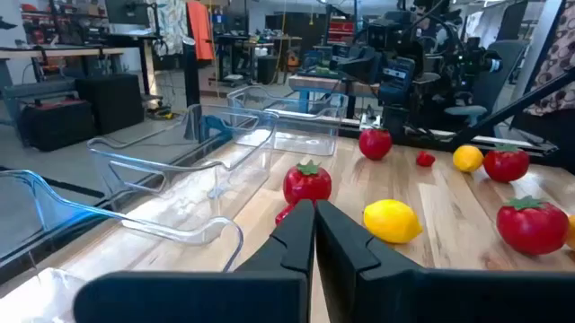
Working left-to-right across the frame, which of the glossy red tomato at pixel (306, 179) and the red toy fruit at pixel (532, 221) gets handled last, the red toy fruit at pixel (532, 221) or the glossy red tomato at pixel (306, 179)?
the red toy fruit
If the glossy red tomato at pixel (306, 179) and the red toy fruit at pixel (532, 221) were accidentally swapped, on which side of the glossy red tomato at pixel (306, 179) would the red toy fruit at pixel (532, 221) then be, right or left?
left
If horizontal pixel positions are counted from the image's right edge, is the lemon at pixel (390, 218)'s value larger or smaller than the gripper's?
smaller
